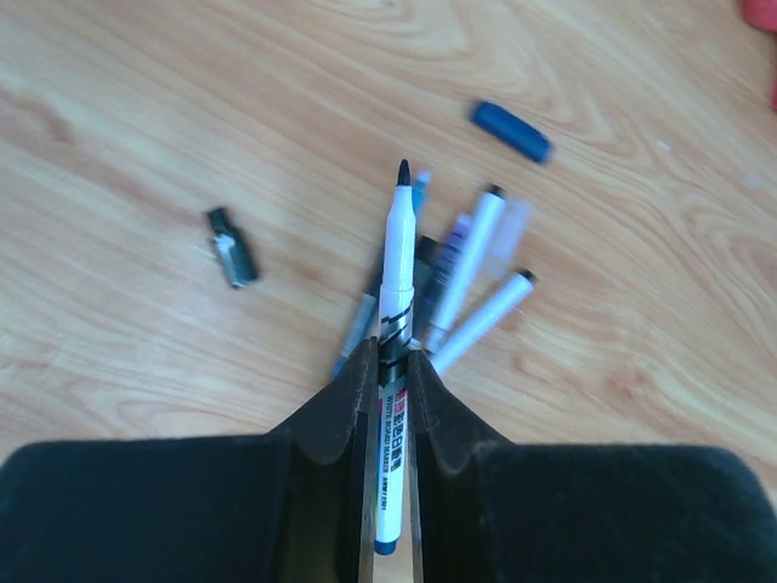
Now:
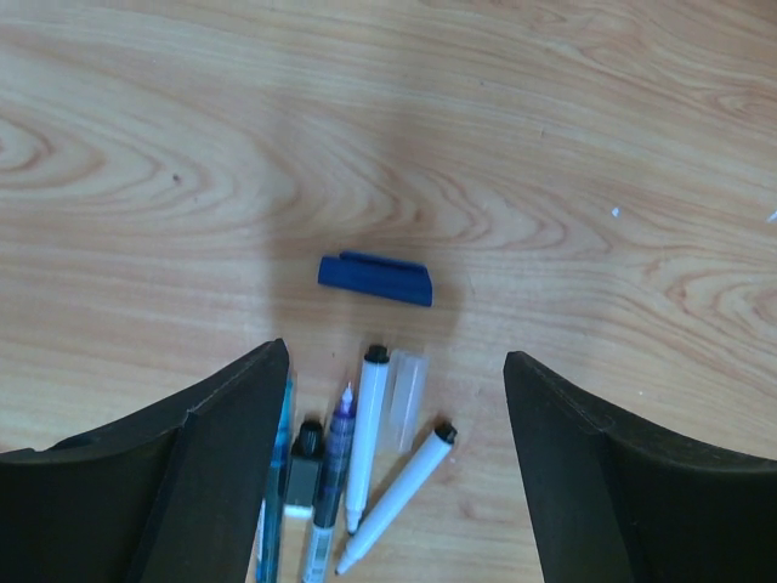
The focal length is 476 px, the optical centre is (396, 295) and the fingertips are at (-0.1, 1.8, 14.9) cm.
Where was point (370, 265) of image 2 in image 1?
[510, 118]
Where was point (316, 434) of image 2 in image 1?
[431, 246]
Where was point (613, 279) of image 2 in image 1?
[654, 194]
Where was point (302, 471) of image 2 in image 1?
[418, 271]
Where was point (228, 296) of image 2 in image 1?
[394, 111]
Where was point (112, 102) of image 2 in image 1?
out of view
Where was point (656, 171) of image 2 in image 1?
[692, 127]
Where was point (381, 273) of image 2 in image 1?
[518, 125]
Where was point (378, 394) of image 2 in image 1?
[491, 221]
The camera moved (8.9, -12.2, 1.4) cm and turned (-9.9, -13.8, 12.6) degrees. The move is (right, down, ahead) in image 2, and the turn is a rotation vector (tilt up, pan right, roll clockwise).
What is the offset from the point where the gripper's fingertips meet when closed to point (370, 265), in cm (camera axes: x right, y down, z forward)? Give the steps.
Match in image 1: (510, 118)
Lens distortion: small
Without the rotation = (510, 118) rotated by (9.9, 13.8, -12.6) degrees = (597, -43)
Disparity in y = -43 − 265 = -308 px
Pixels from centre = -43 − 295 = -338 px
Depth = (focal length × move down − pixels from centre × move ahead) / disparity = (476 × (-12.2) − (-338) × 1.4) / (-308) = (-5807.2 − (-473.2)) / (-308) = -5334 / (-308) = 17.3 cm
Right of the camera = (x − centre x) × depth / focal length = (370 − 396) × 17.3 / 476 = -0.9 cm
Down from the camera = (y − centre y) × depth / focal length = (265 − 295) × 17.3 / 476 = -1.1 cm
From the fingertips = (right, down, depth) − fingertips = (-0.9, -1.1, 17.3) − (-0.1, 1.8, 14.9) = (-0.8, -2.9, 2.4) cm
Is that point where the fingertips would close? no
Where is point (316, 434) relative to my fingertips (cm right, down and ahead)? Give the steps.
Match in image 1: (431, 246)
Lens distortion: small
Without the rotation = (431, 246) rotated by (9.9, 13.8, -12.6) degrees = (531, 136)
Disparity in y = 136 − 434 = -298 px
Pixels from centre = 136 − 295 = -159 px
Depth = (focal length × move down − pixels from centre × move ahead) / disparity = (476 × (-12.2) − (-159) × 1.4) / (-298) = (-5807.2 − (-222.6)) / (-298) = -5584.6 / (-298) = 18.7 cm
Right of the camera = (x − centre x) × depth / focal length = (316 − 396) × 18.7 / 476 = -3.1 cm
Down from the camera = (y − centre y) × depth / focal length = (434 − 295) × 18.7 / 476 = 5.5 cm
From the fingertips = (right, down, depth) − fingertips = (-3.1, 5.5, 18.7) − (-0.1, 1.8, 14.9) = (-3.0, 3.7, 3.8) cm
Is that point where the fingertips would close? no
